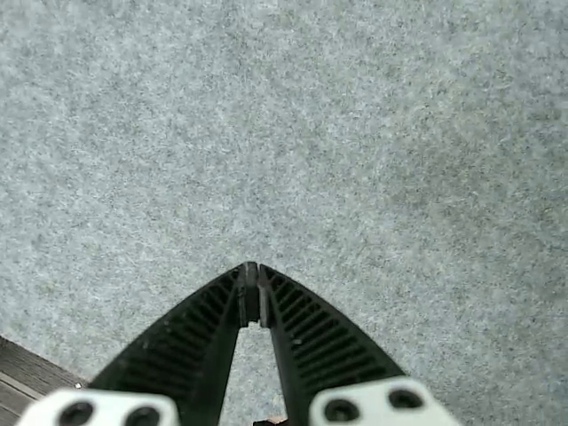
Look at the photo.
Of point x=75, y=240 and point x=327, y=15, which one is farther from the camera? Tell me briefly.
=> As for point x=327, y=15 and point x=75, y=240, the farther away is point x=75, y=240.
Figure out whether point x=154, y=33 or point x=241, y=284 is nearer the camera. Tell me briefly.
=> Looking at point x=241, y=284 and point x=154, y=33, what sits nearer the lens is point x=241, y=284.
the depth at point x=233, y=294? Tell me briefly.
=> The estimated depth of point x=233, y=294 from the camera is 118 mm.
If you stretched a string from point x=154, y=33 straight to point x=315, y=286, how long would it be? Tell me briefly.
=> Point x=154, y=33 and point x=315, y=286 are 179 mm apart.
